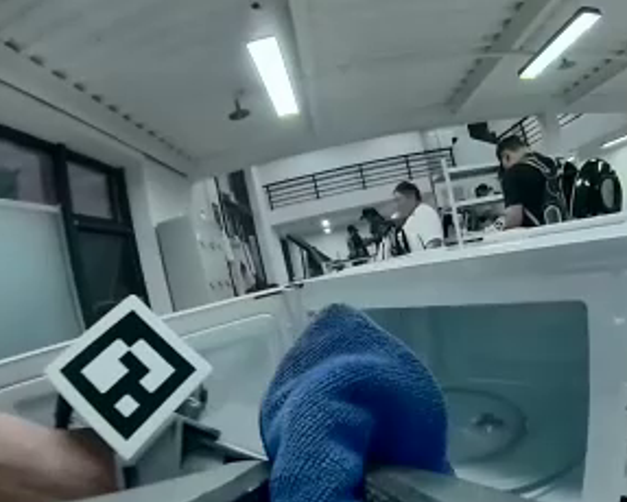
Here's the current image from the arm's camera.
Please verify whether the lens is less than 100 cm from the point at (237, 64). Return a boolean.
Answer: false
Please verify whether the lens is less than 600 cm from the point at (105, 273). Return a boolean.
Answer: true
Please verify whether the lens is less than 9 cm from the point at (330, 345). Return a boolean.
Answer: false
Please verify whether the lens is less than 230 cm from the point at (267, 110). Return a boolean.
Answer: false
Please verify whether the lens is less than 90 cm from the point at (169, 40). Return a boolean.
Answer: false
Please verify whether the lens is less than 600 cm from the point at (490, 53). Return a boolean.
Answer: true
